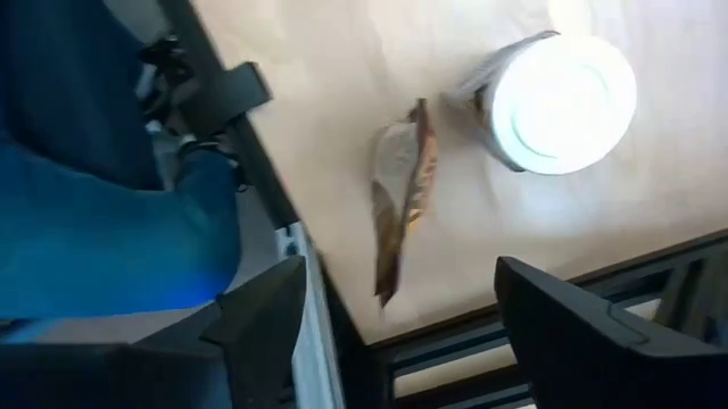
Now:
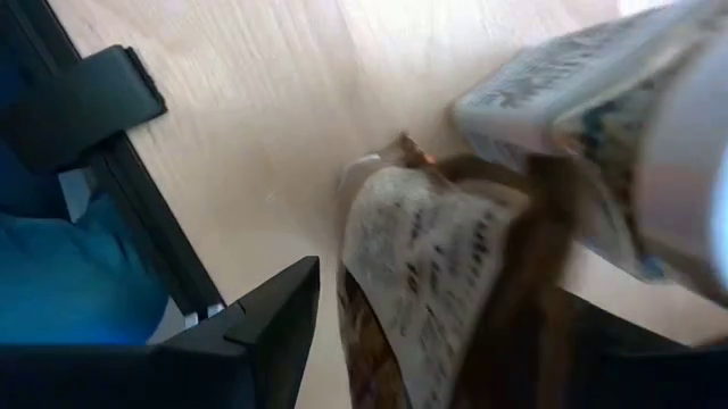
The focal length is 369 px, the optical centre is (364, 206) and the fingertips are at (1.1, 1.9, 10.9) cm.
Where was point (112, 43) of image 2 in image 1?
[243, 60]
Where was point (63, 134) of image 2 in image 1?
[213, 113]
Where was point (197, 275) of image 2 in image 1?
[282, 203]
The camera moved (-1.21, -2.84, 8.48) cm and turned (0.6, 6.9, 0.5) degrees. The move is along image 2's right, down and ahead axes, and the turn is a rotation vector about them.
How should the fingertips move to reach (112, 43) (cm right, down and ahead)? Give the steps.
Match in image 1: (243, 60)
Lens distortion: small
With the camera's turn undone = (243, 60) rotated by (-0.6, -6.9, -0.5) degrees = (191, 59)
Parallax in x = 191 - 112 = 79 px
Pixels from centre = 191 - 364 = -173 px
Depth = (focal length * move right - pixels from centre * move ahead) / parallax = (369 * (-1.21) - (-173) * 8.48) / 79 = (-446.49 - (-1467.04)) / 79 = 1020.55 / 79 = 12.9 cm
Right of the camera: about -9.0 cm
Down from the camera: about -5.8 cm
Offset = (right, down, depth) - fingertips = (-9.0, -5.8, 12.9) - (1.1, 1.9, 10.9) = (-10.1, -7.7, 2.0) cm
Between the fingers? no
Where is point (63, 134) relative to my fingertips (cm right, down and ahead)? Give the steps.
Match in image 1: (213, 113)
Lens distortion: small
With the camera's turn undone = (213, 113) rotated by (-0.6, -6.9, -0.5) degrees = (158, 113)
Parallax in x = 158 - 63 = 95 px
Pixels from centre = 158 - 364 = -206 px
Depth = (focal length * move right - pixels from centre * move ahead) / parallax = (369 * (-1.21) - (-206) * 8.48) / 95 = (-446.49 - (-1746.88)) / 95 = 1300.39 / 95 = 13.7 cm
Right of the camera: about -11.4 cm
Down from the camera: about -2.7 cm
Offset = (right, down, depth) - fingertips = (-11.4, -2.7, 13.7) - (1.1, 1.9, 10.9) = (-12.5, -4.6, 2.8) cm
Between the fingers? no
